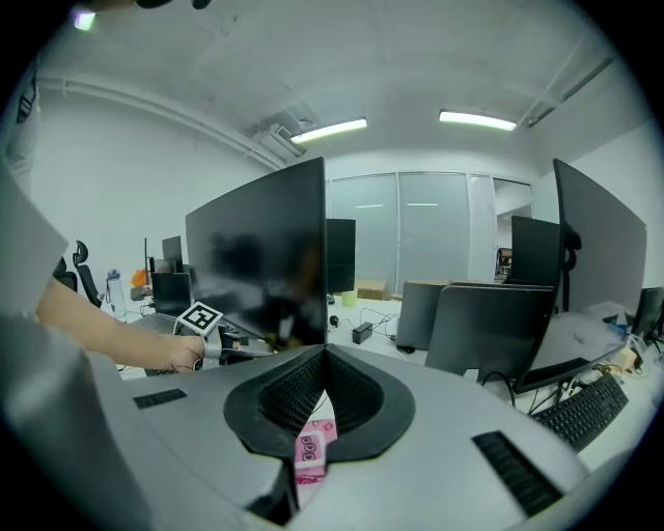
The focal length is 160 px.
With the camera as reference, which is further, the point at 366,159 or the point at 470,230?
the point at 366,159

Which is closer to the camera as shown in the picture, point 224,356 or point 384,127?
point 224,356

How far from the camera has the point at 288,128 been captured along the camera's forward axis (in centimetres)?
248.0

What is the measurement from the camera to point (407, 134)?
6.916ft

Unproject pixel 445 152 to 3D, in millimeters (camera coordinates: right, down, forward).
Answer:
(1936, -1906, 1936)

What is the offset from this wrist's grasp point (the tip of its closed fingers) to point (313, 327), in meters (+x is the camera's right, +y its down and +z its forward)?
(-0.022, 0.053, 0.155)

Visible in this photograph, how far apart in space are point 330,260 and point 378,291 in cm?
153.2

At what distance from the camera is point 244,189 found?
284 millimetres

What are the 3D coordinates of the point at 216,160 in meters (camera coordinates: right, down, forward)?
(-1.874, -1.747, 1.946)

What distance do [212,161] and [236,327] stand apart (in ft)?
9.514

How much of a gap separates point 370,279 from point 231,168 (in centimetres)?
318.9

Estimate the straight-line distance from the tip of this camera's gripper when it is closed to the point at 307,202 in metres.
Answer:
0.194

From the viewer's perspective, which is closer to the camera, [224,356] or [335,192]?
[224,356]

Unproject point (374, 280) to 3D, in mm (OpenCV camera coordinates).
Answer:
(748, 246, 2622)

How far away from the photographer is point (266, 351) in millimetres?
261

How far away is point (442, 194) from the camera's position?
2.090 meters

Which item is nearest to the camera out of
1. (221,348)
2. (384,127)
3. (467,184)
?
(221,348)

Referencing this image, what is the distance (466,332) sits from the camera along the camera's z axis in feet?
0.849

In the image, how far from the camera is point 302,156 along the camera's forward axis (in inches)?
114.08

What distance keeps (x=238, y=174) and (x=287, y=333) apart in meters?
3.210

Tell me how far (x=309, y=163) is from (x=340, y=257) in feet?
1.918

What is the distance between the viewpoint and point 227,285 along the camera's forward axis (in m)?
0.364

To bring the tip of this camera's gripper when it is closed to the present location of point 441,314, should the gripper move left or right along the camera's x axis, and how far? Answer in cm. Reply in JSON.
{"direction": "right", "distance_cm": 24.0}

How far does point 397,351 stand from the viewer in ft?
1.496

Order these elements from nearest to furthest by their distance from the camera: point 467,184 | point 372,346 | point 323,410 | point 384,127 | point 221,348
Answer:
point 221,348
point 323,410
point 372,346
point 467,184
point 384,127

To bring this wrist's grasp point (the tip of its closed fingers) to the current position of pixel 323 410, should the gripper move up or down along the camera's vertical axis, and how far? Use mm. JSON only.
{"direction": "down", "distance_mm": 255}

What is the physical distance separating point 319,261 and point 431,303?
1.210 feet
